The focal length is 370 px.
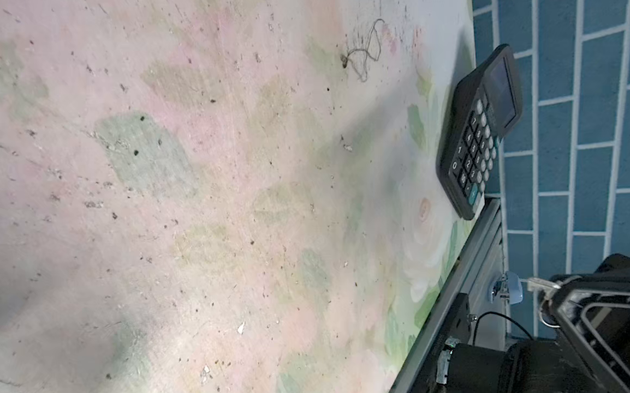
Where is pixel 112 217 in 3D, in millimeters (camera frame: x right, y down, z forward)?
(-81, 7, 136)

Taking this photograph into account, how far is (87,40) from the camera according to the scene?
135 mm

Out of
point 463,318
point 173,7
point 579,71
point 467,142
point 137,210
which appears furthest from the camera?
point 579,71

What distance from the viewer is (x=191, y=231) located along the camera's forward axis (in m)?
0.17

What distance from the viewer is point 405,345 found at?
0.38 meters

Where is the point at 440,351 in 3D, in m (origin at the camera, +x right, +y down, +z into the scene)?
(0.138, 0.166, 0.427)

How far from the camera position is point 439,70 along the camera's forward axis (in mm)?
439

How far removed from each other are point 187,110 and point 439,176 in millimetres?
331

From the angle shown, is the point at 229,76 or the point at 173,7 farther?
the point at 229,76

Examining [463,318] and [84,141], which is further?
[463,318]

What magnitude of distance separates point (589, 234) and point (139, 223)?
68.0cm

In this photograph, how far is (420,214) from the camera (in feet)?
1.33

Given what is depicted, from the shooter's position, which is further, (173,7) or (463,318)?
(463,318)

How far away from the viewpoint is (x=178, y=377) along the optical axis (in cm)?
15.5

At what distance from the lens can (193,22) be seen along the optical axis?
0.582 ft

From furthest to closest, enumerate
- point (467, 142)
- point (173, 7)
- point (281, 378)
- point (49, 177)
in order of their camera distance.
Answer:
point (467, 142) → point (281, 378) → point (173, 7) → point (49, 177)

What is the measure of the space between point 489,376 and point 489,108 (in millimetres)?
281

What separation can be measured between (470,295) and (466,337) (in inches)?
2.28

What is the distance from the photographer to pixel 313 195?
0.25 m

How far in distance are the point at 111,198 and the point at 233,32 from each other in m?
0.10

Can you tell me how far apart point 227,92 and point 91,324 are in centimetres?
12.3

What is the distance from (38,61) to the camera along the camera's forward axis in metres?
0.12

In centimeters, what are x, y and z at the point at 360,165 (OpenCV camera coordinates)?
(3.1, -1.9, 30.4)
